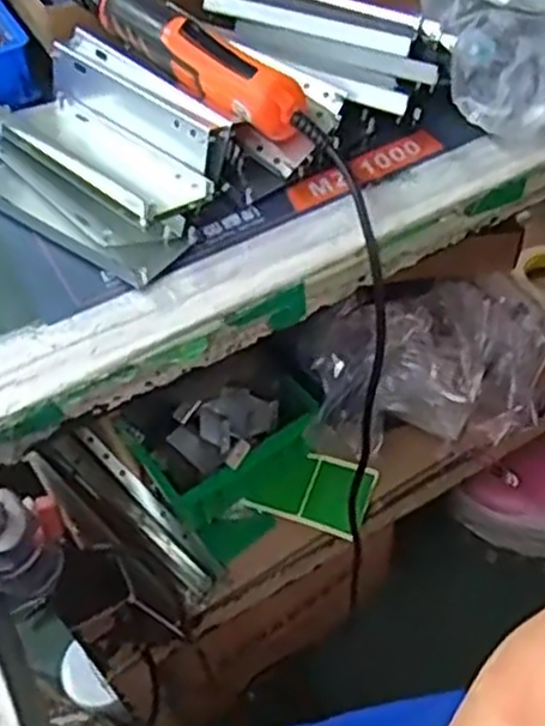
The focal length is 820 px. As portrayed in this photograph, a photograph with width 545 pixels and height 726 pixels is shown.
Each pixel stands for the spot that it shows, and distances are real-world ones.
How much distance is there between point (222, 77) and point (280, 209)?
3.89 inches

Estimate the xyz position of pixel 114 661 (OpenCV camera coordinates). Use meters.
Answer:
(-0.142, 0.267, 0.759)

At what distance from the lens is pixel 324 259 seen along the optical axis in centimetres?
53.9

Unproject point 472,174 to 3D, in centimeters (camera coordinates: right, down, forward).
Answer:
(14.7, -13.9, 58.7)

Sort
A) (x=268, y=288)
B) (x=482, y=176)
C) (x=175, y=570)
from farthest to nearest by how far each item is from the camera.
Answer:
(x=175, y=570) > (x=482, y=176) > (x=268, y=288)

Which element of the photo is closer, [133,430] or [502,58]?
[502,58]

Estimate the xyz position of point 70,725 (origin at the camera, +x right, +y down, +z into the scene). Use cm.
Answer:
(-24.0, 42.8, 100.9)

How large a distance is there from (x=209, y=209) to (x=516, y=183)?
22.2cm

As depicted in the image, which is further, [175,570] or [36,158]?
[175,570]

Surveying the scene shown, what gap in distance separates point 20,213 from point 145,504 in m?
0.397

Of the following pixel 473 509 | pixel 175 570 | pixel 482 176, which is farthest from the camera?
pixel 473 509

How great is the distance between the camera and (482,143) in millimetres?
593

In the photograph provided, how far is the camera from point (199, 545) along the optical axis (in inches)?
33.15

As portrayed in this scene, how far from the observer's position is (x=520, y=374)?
0.902 metres

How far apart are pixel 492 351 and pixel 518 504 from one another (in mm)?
239

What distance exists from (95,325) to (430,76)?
31.0cm

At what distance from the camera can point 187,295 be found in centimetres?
51.9

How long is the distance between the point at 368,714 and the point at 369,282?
28.7 centimetres

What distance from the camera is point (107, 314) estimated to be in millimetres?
515

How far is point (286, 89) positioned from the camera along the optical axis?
1.743 ft

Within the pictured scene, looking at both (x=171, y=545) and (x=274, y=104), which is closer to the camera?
(x=274, y=104)

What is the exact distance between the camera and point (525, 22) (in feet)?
1.934

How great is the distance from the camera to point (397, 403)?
34.56 inches
